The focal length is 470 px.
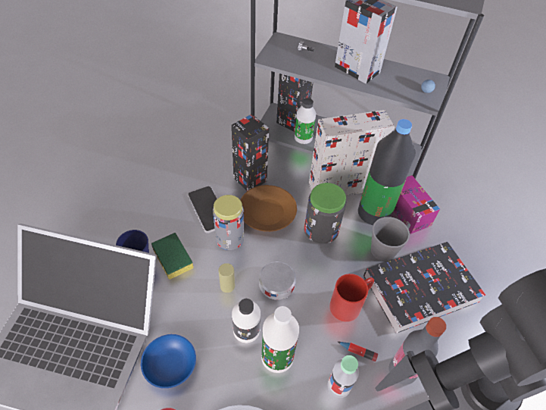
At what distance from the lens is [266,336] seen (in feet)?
2.85

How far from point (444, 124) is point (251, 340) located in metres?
0.91

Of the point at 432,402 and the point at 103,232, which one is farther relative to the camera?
the point at 103,232

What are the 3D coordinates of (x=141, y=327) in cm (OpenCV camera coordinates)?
(-27.8, 25.9, 99.9)

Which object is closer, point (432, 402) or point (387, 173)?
point (432, 402)

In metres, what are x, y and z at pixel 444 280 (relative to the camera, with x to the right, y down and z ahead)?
(0.396, 0.174, 1.087)

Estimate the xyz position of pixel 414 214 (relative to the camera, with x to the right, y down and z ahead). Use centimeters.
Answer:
(34.8, 2.2, 116.2)

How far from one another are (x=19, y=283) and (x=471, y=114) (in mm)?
1357

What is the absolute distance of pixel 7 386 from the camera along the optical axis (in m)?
0.93

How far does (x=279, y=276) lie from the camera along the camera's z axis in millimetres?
1077

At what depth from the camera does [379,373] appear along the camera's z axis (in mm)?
985

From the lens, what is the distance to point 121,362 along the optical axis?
0.96m

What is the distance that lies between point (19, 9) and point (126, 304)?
139.0 cm

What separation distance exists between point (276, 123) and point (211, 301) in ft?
1.98

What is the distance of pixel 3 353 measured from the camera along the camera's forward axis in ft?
3.17

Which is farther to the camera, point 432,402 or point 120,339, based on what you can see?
point 120,339

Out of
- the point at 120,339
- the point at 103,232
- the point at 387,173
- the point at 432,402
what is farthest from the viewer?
the point at 103,232

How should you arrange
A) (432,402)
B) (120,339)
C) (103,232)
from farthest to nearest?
1. (103,232)
2. (120,339)
3. (432,402)

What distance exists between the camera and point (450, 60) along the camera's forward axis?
1676 millimetres

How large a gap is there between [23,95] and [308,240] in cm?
101.7

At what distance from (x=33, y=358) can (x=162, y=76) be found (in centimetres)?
95.6

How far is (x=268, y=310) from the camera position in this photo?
41.83 inches

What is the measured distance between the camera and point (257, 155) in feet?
3.88
